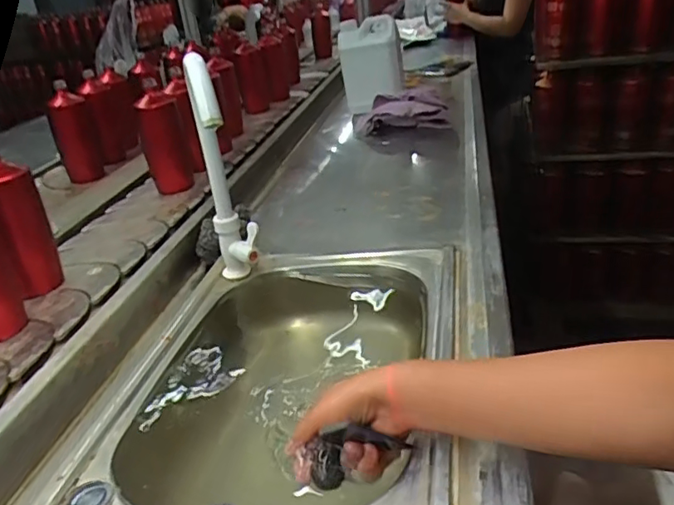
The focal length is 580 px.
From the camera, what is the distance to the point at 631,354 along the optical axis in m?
0.376

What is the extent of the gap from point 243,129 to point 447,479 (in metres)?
1.308

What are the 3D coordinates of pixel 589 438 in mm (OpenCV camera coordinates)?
(167, 123, 380)

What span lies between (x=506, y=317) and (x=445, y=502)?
0.241 m

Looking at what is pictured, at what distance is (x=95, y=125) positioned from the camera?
4.326 feet

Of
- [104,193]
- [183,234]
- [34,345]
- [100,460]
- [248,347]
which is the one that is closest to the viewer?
[100,460]

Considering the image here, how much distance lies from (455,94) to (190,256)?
981mm

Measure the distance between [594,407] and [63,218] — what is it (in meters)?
1.028

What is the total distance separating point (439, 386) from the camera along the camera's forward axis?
43.9cm

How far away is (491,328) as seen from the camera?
60.2cm

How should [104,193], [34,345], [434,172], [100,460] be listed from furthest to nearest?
1. [104,193]
2. [434,172]
3. [34,345]
4. [100,460]

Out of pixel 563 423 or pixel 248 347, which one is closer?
pixel 563 423

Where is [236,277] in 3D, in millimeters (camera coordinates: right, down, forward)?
(-145, 37, 833)

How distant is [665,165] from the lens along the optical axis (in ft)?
4.854

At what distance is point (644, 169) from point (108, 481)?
56.60 inches

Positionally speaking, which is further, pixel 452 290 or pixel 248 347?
pixel 248 347

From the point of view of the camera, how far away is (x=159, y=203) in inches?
43.90

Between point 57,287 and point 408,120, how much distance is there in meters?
0.889

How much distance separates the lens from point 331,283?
0.824 metres

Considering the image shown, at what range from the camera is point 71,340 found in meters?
0.682

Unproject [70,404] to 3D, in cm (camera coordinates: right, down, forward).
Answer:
(-29.2, 16.6, 63.1)

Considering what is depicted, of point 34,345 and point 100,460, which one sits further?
point 34,345

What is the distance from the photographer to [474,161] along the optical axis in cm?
112.4
